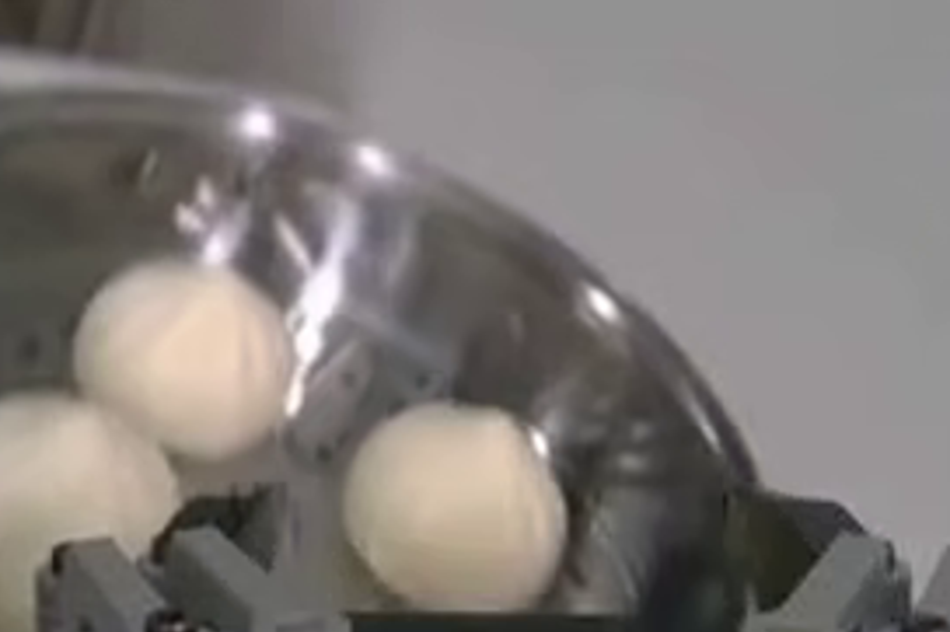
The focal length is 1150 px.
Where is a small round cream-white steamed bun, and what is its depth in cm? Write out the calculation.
Pixel: (455, 508)
Edges: (344, 508), (564, 508)
Apparent span = 564 - 344 = 220 px
True span ≈ 7.2 cm
Distance = focal length · true span / apparent span = 1150 · 7.2 / 220 = 37.6 cm
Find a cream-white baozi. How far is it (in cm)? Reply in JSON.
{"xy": [183, 357], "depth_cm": 37.8}
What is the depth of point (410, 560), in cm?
36.1
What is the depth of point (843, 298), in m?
0.58
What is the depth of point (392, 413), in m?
0.42
